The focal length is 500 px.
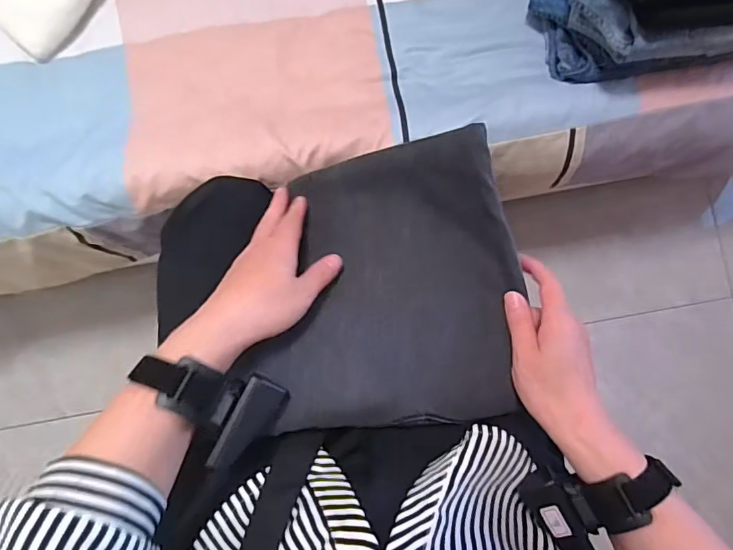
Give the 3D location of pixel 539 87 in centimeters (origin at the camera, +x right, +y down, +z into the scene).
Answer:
(20.9, -22.4, 60.6)

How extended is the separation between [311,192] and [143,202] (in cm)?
23.3

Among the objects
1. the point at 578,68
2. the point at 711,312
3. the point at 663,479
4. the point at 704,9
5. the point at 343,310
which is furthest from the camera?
the point at 711,312

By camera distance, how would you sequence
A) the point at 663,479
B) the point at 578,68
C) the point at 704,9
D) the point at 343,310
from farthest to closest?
the point at 578,68 > the point at 704,9 > the point at 343,310 > the point at 663,479

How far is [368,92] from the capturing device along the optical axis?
639 mm

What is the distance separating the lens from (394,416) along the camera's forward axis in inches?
15.32

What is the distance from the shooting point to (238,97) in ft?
2.081

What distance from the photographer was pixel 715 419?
1.003m

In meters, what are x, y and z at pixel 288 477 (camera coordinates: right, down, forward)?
(-0.060, 0.156, 0.384)

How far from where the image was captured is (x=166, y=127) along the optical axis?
0.612 meters

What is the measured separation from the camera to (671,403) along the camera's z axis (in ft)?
3.341

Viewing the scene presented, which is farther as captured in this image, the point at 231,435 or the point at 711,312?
the point at 711,312

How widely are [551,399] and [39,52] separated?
0.707 m

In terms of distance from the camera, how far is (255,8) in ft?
2.232

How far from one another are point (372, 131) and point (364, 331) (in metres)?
0.285

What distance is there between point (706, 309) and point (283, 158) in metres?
0.933

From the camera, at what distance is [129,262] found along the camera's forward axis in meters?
0.756

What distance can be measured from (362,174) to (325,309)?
13.4 centimetres

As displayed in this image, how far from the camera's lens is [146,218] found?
612 mm

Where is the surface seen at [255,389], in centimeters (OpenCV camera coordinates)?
(-7.9, 8.2, 36.1)

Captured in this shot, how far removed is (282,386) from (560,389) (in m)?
0.208

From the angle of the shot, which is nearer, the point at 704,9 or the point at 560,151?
the point at 704,9

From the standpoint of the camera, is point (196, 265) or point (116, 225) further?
point (116, 225)
